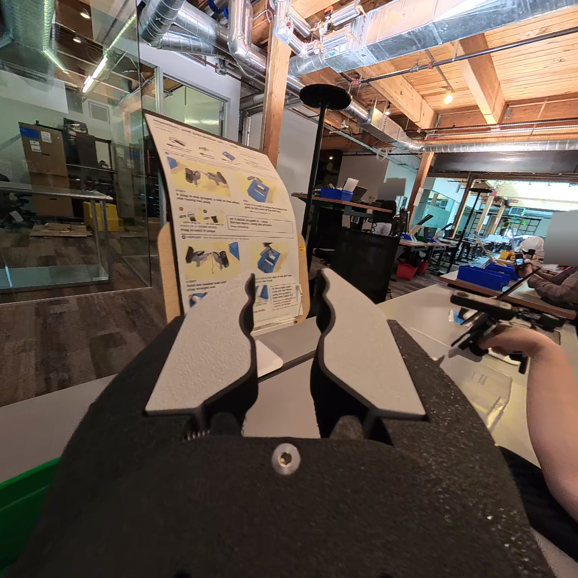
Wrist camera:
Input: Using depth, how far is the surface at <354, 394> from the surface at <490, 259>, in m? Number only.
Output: 2.69
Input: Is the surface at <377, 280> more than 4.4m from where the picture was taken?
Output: No.
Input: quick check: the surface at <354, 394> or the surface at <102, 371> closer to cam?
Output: surface at <354, 394>
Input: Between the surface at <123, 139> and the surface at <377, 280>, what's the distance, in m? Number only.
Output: 3.57
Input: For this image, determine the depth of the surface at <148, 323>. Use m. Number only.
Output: 1.99
